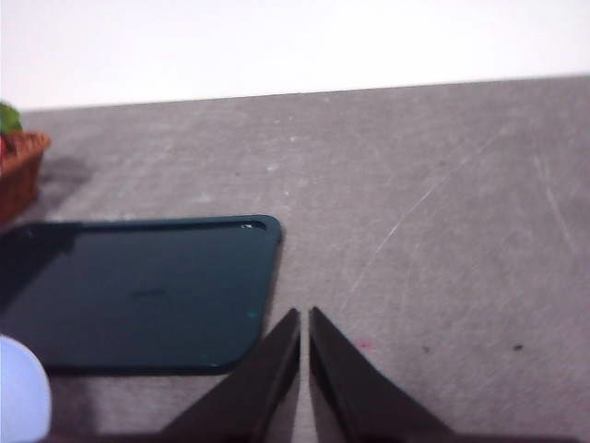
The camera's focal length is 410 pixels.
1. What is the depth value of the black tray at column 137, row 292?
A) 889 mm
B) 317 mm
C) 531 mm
B)
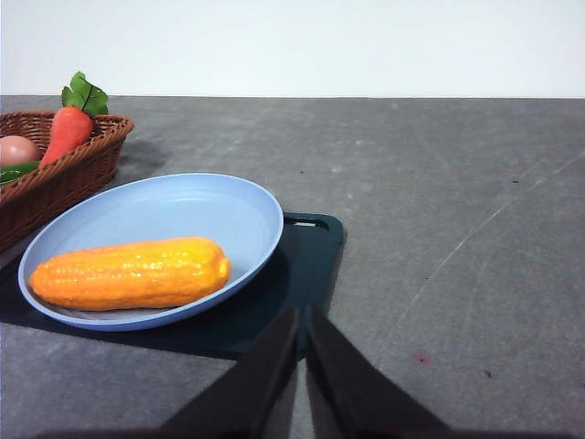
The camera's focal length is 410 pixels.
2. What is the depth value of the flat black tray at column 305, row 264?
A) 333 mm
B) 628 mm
A)
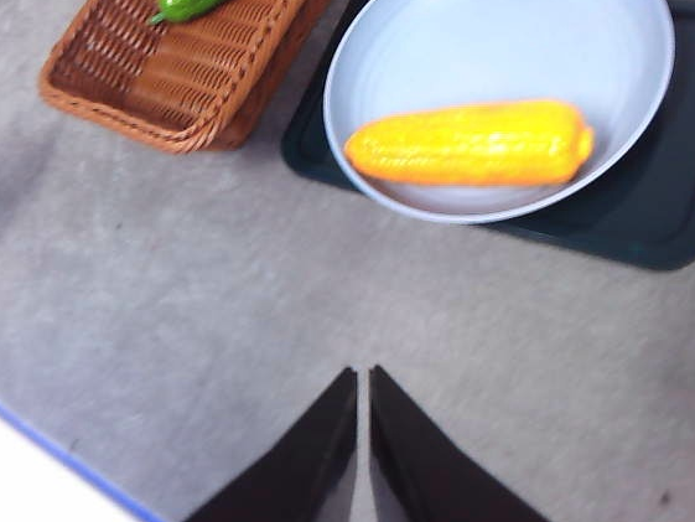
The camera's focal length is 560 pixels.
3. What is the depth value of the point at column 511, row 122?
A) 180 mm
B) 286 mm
B)
